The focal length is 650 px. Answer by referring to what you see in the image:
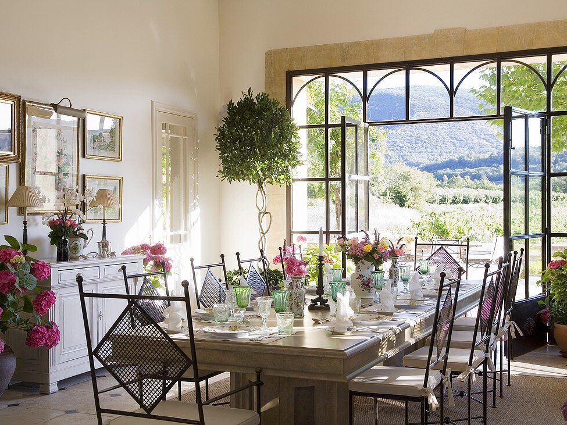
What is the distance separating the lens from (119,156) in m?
6.54

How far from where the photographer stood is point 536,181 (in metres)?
6.85

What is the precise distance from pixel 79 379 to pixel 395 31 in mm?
5128

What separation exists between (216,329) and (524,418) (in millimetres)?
2466

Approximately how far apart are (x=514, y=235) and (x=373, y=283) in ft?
8.62

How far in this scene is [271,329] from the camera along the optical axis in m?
3.37

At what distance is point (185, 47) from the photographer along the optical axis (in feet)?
25.6

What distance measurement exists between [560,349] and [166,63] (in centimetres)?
518

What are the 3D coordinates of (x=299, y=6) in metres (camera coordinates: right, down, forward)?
(0.20, -2.57, 8.12)

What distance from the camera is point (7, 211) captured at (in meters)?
5.24

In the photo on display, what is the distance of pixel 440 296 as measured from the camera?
330 cm

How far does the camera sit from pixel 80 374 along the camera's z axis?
18.1 feet

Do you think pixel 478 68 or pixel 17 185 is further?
pixel 478 68

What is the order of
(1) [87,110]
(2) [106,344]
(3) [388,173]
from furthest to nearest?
(3) [388,173] > (1) [87,110] > (2) [106,344]

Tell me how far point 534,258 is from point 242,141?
3.39 meters

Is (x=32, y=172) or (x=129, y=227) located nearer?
(x=32, y=172)

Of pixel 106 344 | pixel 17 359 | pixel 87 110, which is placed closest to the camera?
pixel 106 344

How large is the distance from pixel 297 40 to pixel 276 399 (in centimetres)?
570

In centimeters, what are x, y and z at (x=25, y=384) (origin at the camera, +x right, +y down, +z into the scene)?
(-212, 141, 531)

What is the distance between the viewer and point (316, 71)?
8.02 metres

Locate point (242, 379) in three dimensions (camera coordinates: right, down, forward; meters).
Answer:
(-0.22, 0.90, 3.51)

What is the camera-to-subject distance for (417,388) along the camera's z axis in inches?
131

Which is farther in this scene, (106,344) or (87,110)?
(87,110)
